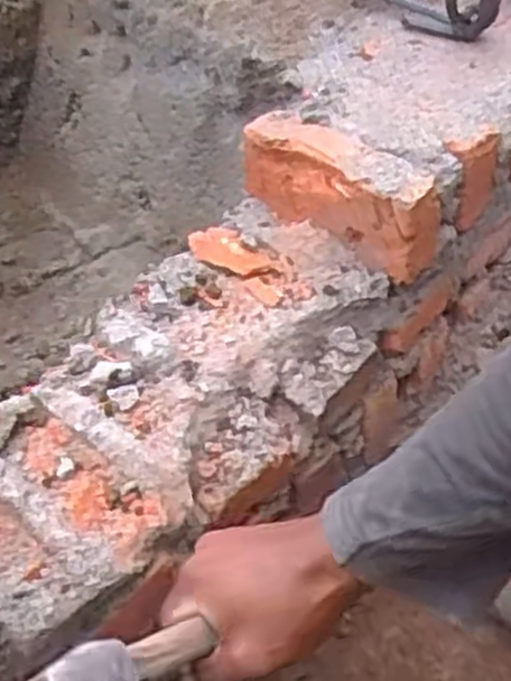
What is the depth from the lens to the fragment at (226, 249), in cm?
68.7
